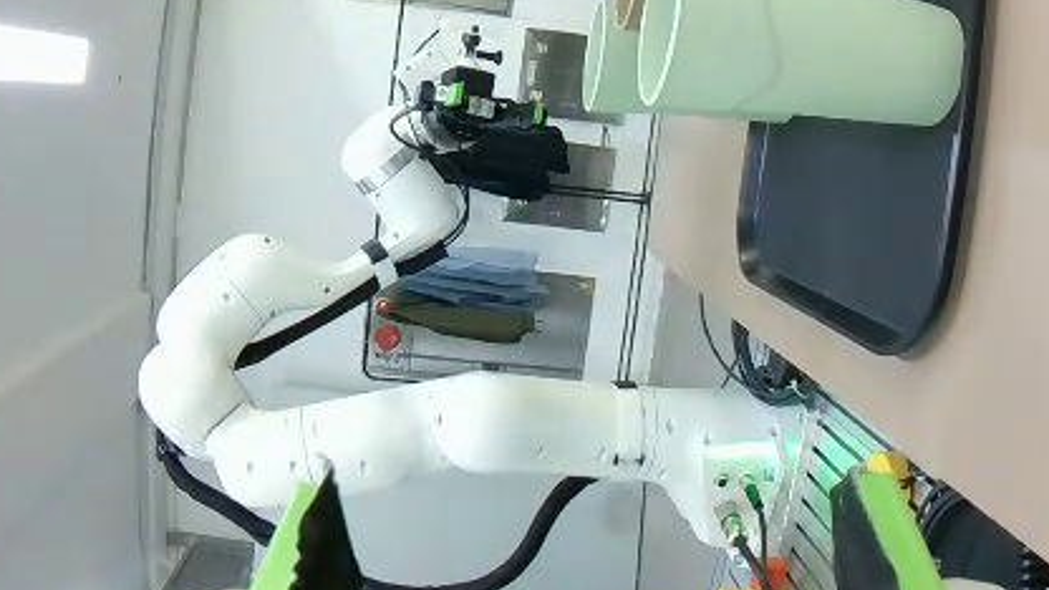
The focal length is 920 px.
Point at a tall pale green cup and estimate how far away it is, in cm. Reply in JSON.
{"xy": [747, 34], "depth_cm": 41.6}
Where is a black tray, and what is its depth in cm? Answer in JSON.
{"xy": [848, 205], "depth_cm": 57.0}
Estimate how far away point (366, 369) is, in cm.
427.6
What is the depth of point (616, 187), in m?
4.405
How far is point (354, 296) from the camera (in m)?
1.132
